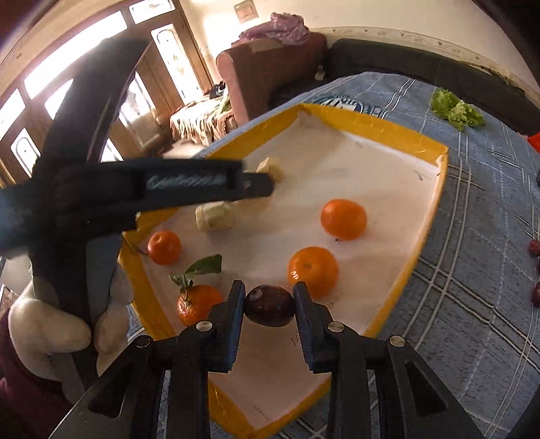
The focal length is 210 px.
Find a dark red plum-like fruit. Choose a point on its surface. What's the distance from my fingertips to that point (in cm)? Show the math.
Where the fingertips would meet: pixel (268, 290), depth: about 12.9 cm
Dark red plum-like fruit: pixel (269, 306), depth: about 10.5 cm
Ahead = object depth - fingertip depth = 10.5 - 12.9 = -2.4 cm
Right of the fingertips: about 0.0 cm
Down from the fingertips: about 0.2 cm
Total distance = sqrt(ahead^2 + right^2 + down^2) = sqrt((-2.4)^2 + 0.0^2 + 0.2^2) = 2.4 cm
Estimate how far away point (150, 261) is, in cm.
19.6
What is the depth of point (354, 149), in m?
0.23
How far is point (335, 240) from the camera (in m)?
0.17
